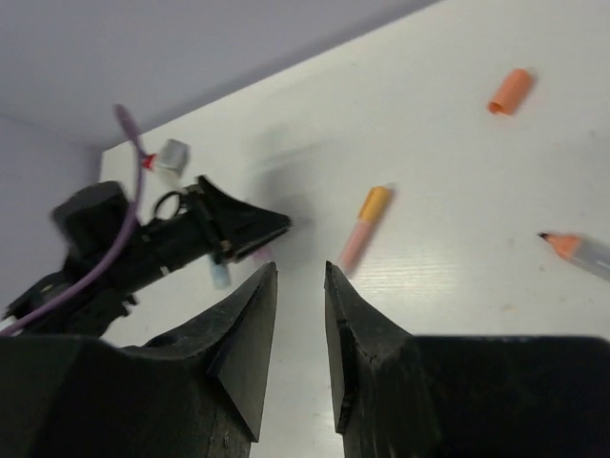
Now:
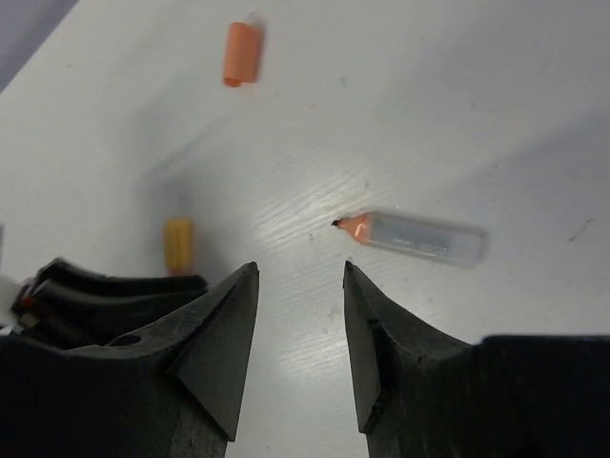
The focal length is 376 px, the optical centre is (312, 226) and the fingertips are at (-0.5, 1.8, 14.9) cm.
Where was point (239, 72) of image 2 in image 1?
[506, 103]
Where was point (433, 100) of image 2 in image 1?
out of view
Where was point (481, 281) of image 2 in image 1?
out of view
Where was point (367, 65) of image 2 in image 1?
out of view
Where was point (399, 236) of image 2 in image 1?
[603, 260]
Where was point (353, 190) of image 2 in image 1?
[567, 215]
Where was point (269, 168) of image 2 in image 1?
[496, 179]
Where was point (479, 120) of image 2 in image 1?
out of view
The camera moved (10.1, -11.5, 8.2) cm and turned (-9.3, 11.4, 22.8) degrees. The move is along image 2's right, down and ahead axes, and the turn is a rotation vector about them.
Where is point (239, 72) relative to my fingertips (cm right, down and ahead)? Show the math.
In image 1: (506, 103)
Lens distortion: small
With the camera's turn undone = (506, 103) rotated by (9.3, -11.4, -22.8) degrees = (359, -11)
Shift in x = 359 − 239 = 120 px
Pixels from centre = 359 − 312 = 47 px
Depth = (focal length × move right − pixels from centre × move ahead) / shift = (376 × 10.1 − 47 × 8.2) / 120 = (3797.6 − 385.4) / 120 = 3412.2 / 120 = 28.4 cm
Right of the camera = (x − centre x) × depth / focal length = (239 − 312) × 28.4 / 376 = -5.5 cm
Down from the camera = (y − centre y) × depth / focal length = (72 − 226) × 28.4 / 376 = -11.6 cm
Offset = (right, down, depth) − fingertips = (-5.5, -11.6, 28.4) − (-0.5, 1.8, 14.9) = (-5.0, -13.4, 13.5) cm
Would closing now pinch that exact spot? no
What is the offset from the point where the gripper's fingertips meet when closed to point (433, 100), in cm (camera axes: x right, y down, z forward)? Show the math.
In image 1: out of view, so can't triangulate
Depth ≈ 24.8 cm
Right of the camera = (x − centre x) × depth / focal length = (433 − 312) × 24.8 / 376 = 8.0 cm
Down from the camera = (y − centre y) × depth / focal length = (100 − 226) × 24.8 / 376 = -8.3 cm
Offset = (right, down, depth) − fingertips = (8.0, -8.3, 24.8) − (-0.5, 1.8, 14.9) = (8.5, -10.1, 9.9) cm
Would closing now pinch that exact spot? no
